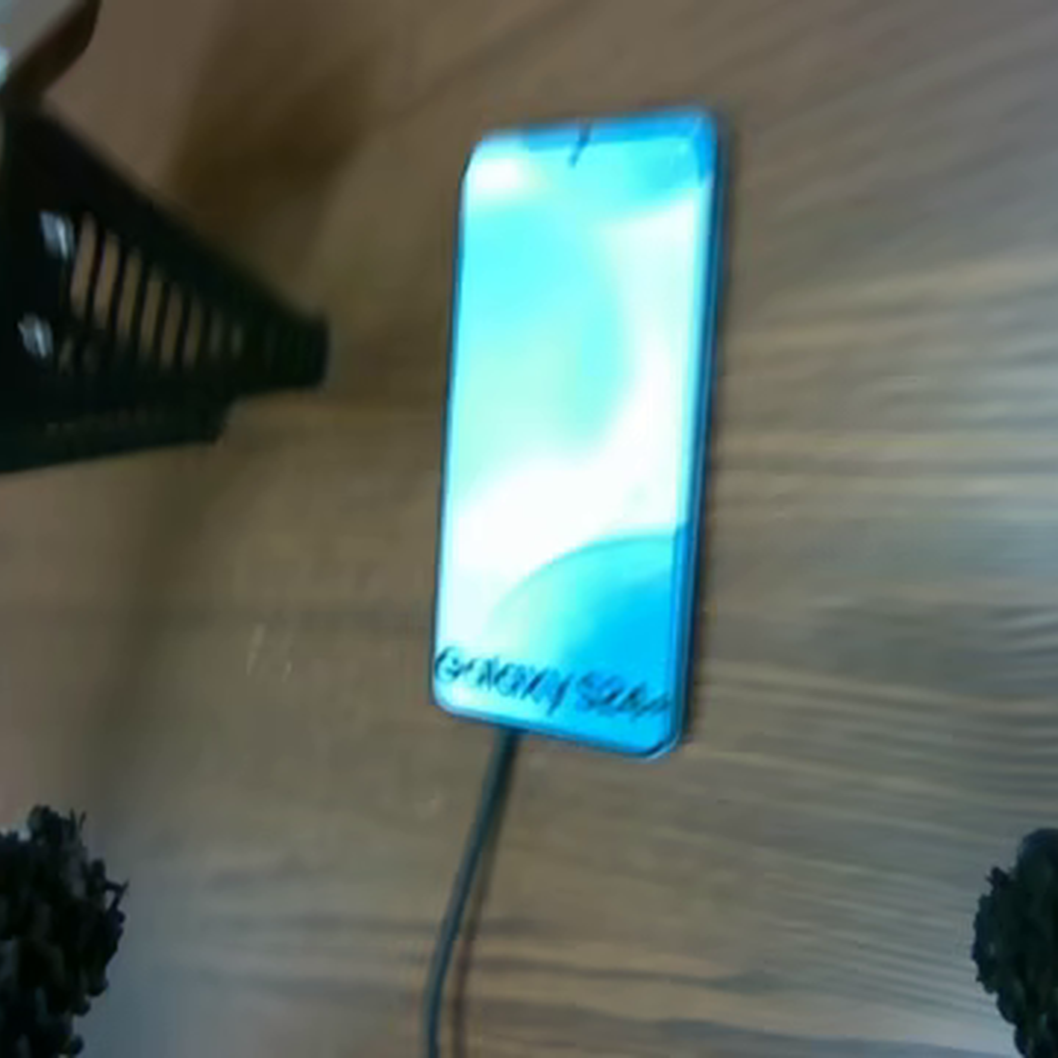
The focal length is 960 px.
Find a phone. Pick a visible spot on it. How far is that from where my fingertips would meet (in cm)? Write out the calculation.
Where the fingertips would meet: pixel (565, 874), depth ≈ 9.5 cm
Phone: pixel (592, 192), depth ≈ 24.2 cm
Forward = object depth − fingertip depth = 24.2 − 9.5 = 14.7 cm
Right of the fingertips ≈ 0.7 cm
Down from the fingertips ≈ -11.9 cm
Total distance = √(forward² + right² + down²) = √(14.7² + 0.7² + (-11.9)²) = 18.9 cm
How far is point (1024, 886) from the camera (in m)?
0.093
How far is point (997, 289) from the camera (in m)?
0.198
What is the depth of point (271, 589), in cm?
34.2
